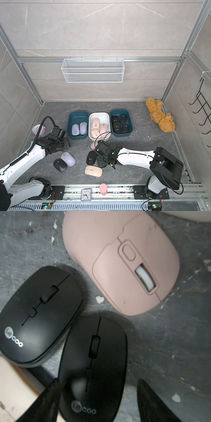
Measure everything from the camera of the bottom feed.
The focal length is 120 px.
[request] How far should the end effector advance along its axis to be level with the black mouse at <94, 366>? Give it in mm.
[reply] 7mm
